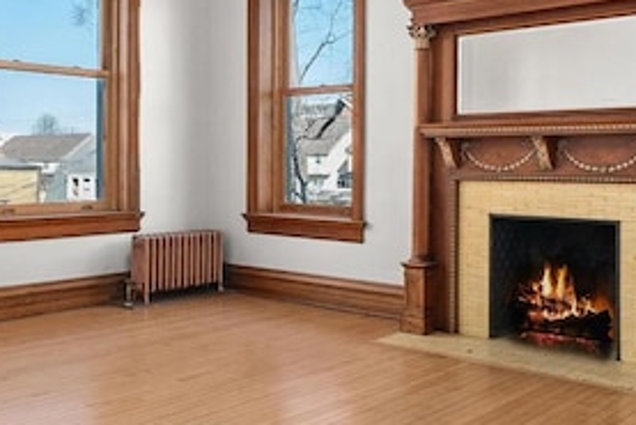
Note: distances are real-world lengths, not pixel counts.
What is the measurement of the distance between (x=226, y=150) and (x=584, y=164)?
3327 millimetres

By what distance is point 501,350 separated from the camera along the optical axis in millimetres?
4884

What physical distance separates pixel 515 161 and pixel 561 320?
1.07 metres

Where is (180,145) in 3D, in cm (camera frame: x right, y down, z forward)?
(-121, -59, 693)

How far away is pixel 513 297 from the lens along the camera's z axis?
534 cm

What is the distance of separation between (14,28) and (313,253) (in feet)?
9.35

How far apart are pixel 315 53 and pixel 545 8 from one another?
224 centimetres

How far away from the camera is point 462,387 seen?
413 cm

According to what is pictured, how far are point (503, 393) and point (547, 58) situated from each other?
6.81 feet

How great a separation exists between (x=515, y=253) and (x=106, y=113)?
11.2ft

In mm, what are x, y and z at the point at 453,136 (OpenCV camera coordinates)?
(879, -499, 5191)

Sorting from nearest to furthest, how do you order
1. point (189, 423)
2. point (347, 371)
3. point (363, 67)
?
point (189, 423), point (347, 371), point (363, 67)

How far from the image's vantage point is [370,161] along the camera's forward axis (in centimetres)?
599

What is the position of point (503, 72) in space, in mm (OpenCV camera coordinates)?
(1177, -893, 5041)

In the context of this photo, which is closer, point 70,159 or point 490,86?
point 490,86

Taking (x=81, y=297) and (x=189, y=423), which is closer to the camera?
(x=189, y=423)

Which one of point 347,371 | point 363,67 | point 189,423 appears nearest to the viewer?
point 189,423

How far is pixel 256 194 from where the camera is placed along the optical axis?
6789 millimetres

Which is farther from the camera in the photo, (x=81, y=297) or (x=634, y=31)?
(x=81, y=297)

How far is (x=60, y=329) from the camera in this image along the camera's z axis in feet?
17.7

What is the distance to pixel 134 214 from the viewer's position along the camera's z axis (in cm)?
652

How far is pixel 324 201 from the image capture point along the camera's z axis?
650cm

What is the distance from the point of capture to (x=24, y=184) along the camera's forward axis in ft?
19.5
